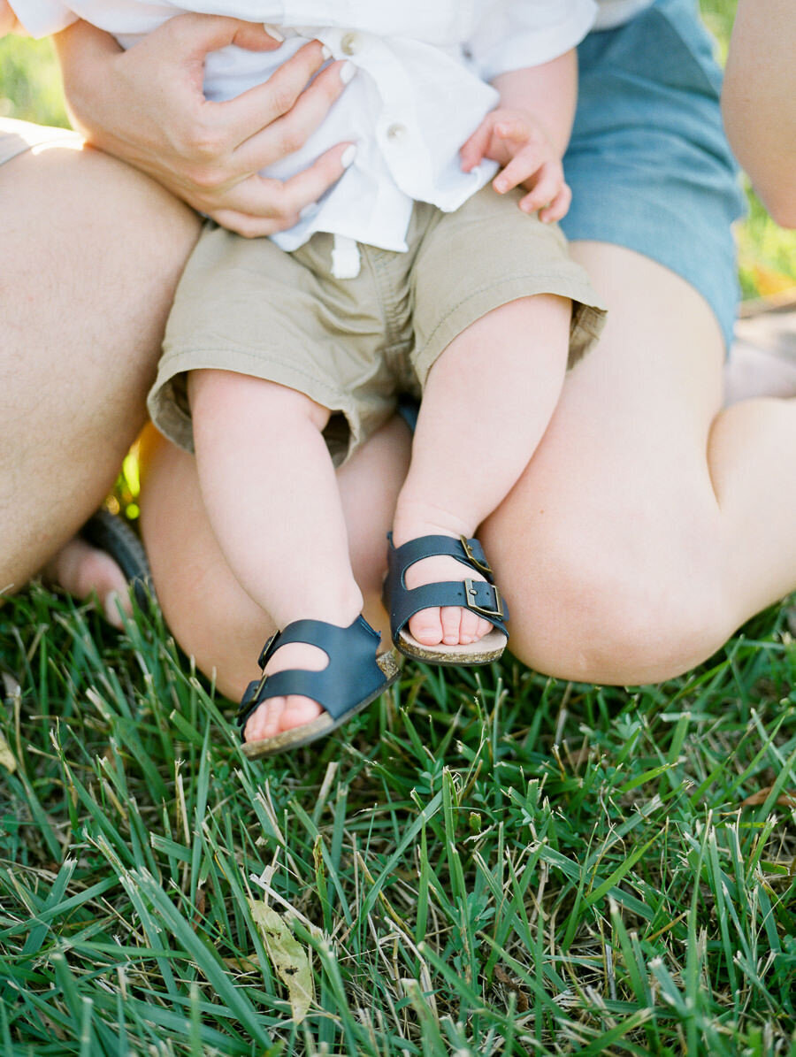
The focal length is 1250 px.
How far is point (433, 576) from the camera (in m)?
0.738
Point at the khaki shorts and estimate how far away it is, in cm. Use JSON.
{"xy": [358, 310], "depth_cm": 81.0}
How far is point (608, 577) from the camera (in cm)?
76.6
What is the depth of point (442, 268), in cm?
79.2
